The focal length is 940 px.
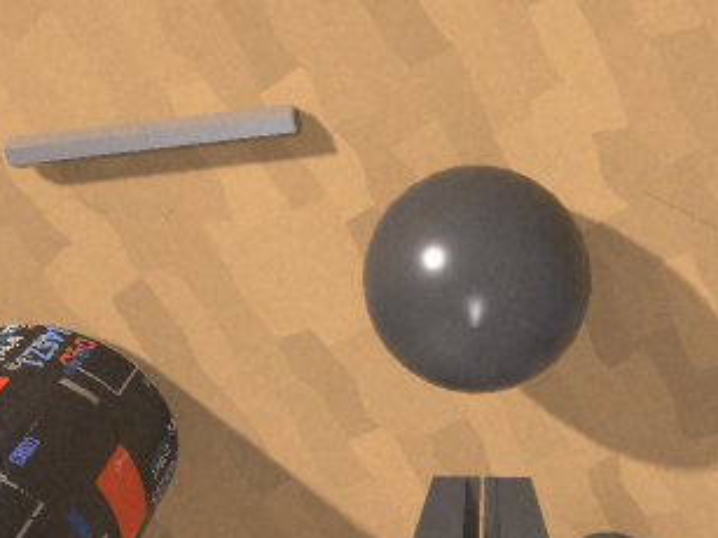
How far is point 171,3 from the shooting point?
0.803 ft

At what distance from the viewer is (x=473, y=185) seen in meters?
0.215

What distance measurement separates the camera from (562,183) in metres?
0.248

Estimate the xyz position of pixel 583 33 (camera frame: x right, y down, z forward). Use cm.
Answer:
(5.6, -5.9, 23.2)

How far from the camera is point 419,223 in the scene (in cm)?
21.3

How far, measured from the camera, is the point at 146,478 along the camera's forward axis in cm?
26.9

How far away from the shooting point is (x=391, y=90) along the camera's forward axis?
245mm

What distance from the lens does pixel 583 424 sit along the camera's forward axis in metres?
0.278

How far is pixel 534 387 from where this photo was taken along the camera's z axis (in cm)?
27.5

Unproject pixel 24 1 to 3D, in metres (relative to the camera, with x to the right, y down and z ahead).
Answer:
(-0.081, -0.066, 0.250)

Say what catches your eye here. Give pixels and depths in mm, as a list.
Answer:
- ball (475,279): 204 mm
